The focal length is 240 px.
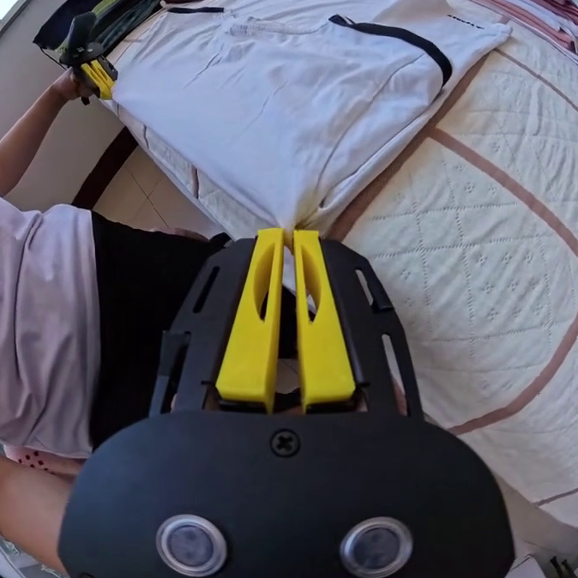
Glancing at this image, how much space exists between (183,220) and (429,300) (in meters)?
0.995

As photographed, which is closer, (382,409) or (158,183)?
(382,409)

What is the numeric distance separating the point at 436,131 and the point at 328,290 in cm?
15.8

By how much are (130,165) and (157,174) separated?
304mm

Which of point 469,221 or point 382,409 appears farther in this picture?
point 469,221

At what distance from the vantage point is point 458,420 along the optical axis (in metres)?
0.149

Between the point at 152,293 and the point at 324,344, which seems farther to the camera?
the point at 152,293

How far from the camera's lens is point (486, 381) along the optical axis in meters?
0.127

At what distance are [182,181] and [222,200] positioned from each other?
99mm

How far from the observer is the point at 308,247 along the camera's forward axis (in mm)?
107

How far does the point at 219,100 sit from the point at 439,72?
205 mm

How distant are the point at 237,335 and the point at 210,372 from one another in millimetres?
14

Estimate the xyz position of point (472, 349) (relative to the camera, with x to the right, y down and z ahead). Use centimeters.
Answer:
(12.1, 4.3, 13.0)

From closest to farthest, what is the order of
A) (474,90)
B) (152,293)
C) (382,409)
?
(382,409) < (474,90) < (152,293)

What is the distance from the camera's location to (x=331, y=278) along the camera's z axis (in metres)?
0.092

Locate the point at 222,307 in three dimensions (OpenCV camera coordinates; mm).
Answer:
(-23, 7, 81)

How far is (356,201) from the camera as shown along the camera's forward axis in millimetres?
157

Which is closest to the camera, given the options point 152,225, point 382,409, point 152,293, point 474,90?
point 382,409

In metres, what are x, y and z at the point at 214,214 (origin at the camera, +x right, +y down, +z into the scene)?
(-0.081, -0.080, 0.246)

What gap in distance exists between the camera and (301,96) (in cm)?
16.0

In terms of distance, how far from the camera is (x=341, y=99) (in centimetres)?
14.7

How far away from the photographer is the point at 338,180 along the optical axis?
0.492 ft

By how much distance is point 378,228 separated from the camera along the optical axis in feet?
0.494
